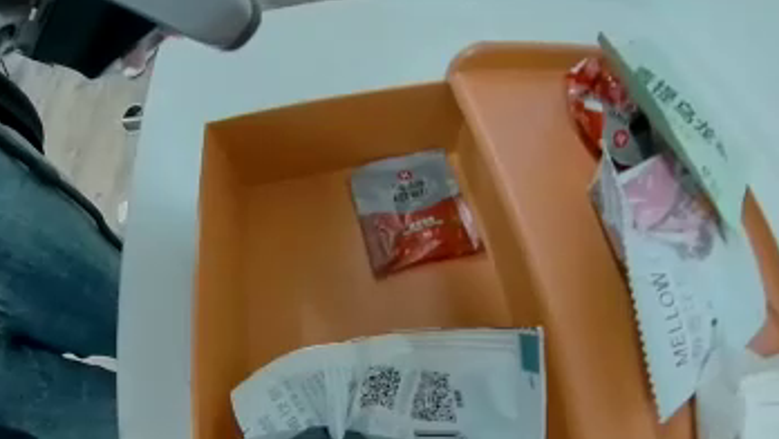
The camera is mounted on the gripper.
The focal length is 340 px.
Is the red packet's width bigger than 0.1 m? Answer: nope
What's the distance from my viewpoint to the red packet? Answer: About 0.182 m.
